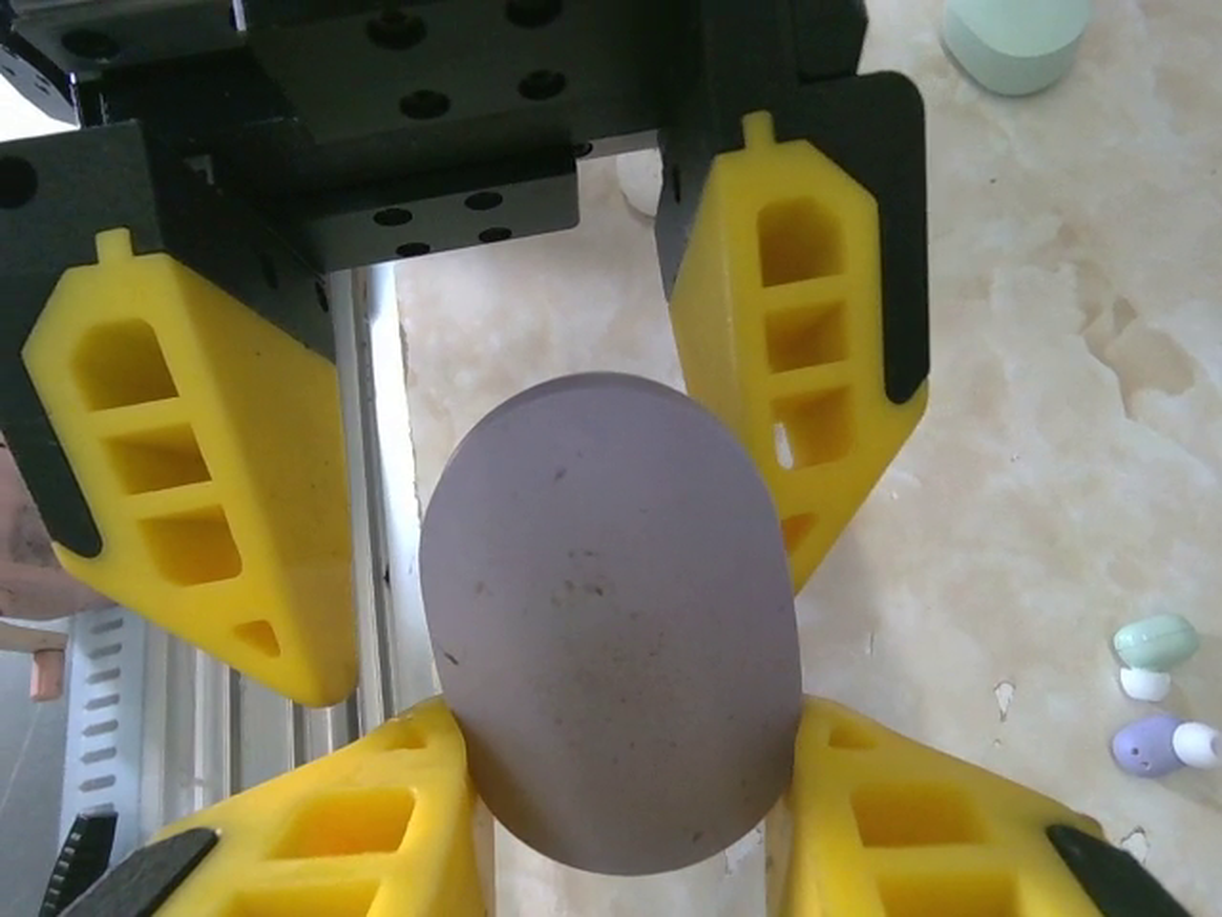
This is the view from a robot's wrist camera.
Question: the green case located at [1012, 39] or the green bud located at [1156, 640] nearer to camera
Answer: the green bud

Question: Verify: width of the lavender case located at [608, 612] > 50 mm? (yes/no)
Answer: no

Question: Which is at less depth: the lavender case located at [608, 612] or the lavender bud located at [1142, 746]?
Answer: the lavender case

